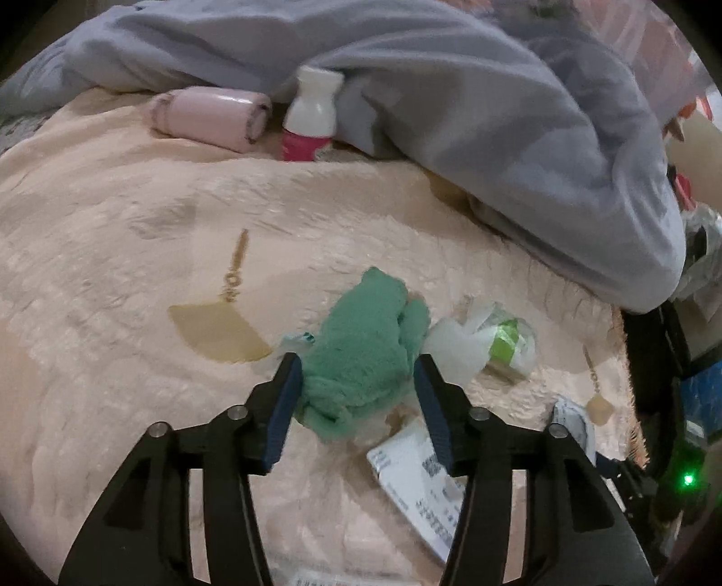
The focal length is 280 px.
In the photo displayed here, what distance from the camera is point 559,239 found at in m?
0.220

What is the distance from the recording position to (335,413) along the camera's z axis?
0.111 metres

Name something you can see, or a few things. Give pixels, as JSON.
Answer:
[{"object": "peach quilted bedspread", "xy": [112, 271]}]

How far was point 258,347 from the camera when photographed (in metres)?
0.169

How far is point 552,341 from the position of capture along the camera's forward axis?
0.791 feet

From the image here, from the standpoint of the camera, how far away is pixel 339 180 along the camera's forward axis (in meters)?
0.228

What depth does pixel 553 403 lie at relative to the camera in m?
0.205

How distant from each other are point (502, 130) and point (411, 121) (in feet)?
0.280

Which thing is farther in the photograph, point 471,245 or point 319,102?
point 471,245

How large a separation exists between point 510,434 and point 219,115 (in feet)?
1.027

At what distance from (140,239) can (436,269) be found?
0.251 m

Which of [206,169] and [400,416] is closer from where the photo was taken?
[400,416]

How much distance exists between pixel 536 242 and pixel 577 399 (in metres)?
0.176

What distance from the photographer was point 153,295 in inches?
6.00

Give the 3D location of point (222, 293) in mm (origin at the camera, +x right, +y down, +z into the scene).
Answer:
(-97, 0, 178)

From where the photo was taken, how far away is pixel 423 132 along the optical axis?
22.2cm

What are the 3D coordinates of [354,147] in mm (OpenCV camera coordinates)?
(-6, -155, 267)
